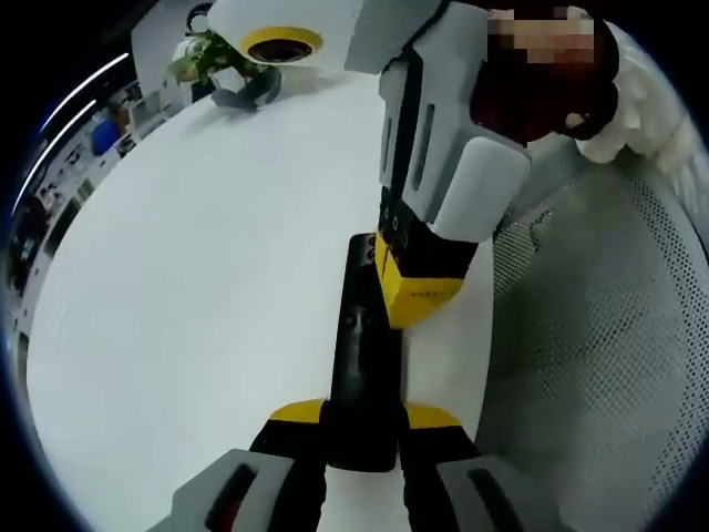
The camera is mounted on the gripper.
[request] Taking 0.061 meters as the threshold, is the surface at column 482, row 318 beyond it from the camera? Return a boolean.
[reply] True
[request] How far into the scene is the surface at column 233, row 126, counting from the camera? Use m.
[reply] 0.32
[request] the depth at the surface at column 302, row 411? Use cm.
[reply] 9
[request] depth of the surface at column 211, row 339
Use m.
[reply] 0.14
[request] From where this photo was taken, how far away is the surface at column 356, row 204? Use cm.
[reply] 20
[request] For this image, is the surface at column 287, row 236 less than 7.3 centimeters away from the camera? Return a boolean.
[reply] False
